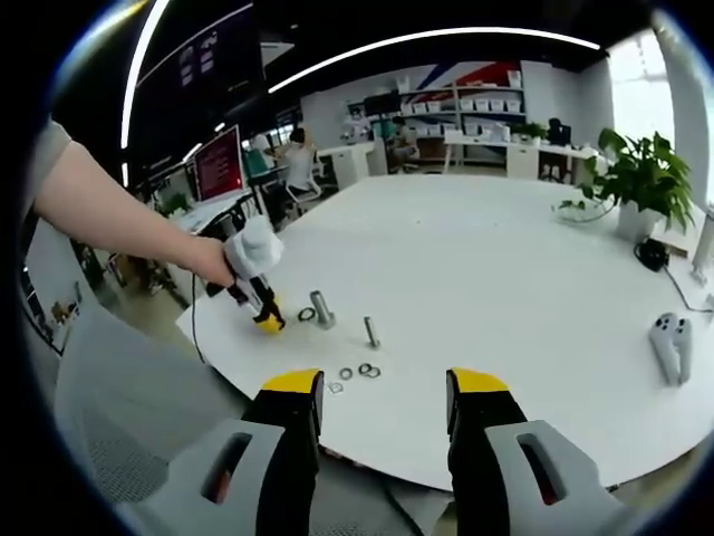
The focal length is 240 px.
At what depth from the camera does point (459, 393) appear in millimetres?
81

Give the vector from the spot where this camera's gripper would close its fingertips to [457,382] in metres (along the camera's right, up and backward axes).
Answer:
(0.024, 0.006, 0.040)

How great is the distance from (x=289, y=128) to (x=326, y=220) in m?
5.827

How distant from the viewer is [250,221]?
0.909 feet

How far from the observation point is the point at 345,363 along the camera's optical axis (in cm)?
31.4

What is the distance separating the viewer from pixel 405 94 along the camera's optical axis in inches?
171.21

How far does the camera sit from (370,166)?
393.1cm

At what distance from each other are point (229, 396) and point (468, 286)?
0.452m

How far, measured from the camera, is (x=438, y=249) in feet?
1.701

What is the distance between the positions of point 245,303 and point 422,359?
267mm

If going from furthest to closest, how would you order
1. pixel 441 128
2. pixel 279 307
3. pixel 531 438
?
pixel 441 128 → pixel 279 307 → pixel 531 438

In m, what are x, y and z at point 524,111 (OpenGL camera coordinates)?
(3.017, 3.153, -3.248)

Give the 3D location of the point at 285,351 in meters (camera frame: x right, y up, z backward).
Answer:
(-0.146, -0.135, -0.348)

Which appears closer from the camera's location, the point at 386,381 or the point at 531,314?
the point at 386,381

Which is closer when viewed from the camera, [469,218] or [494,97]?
[469,218]

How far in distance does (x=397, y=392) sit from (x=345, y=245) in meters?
0.423

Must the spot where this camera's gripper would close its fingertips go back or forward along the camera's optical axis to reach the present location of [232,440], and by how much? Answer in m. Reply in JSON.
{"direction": "back", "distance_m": 0.081}

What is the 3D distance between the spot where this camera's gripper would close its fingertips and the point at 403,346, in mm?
206

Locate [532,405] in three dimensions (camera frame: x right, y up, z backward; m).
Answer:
(0.189, -0.165, -0.200)

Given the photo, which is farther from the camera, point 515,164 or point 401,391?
point 515,164

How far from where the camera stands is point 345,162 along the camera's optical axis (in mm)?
3363

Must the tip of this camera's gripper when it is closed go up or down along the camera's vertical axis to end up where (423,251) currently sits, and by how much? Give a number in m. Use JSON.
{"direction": "up", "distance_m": 0.091}

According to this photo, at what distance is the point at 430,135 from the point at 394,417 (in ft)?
18.224

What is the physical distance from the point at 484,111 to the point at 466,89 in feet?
1.986

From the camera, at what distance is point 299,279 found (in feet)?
1.691

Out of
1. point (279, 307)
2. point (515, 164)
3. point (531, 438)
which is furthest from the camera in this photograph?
point (515, 164)

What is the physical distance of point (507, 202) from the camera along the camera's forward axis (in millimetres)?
696
